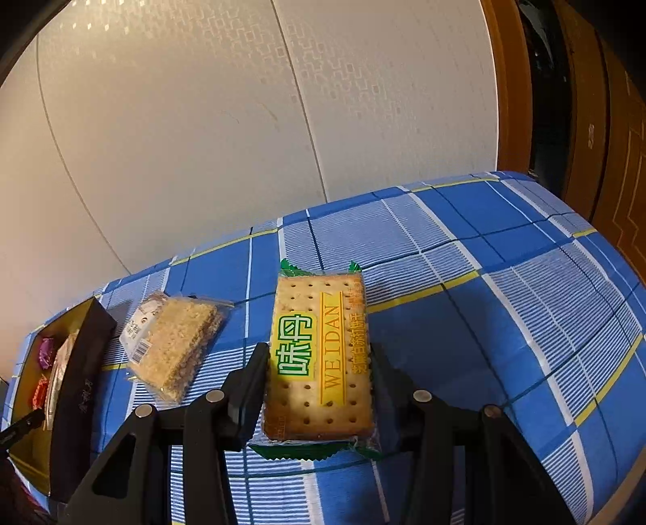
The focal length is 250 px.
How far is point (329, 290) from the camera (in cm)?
13.2
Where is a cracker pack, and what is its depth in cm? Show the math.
Location: (318, 359)
Edges: (269, 351), (369, 354)
Apparent span = √((369 − 269)² + (354 − 351)²) = 100 px
Actual span ≈ 4.5 cm
Depth = focal length × actual span ÷ apparent span = 250 × 4.5 ÷ 100 = 11.2 cm
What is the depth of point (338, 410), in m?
0.092
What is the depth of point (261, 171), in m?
0.324
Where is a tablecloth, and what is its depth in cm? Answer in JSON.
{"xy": [504, 323], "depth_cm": 15.0}
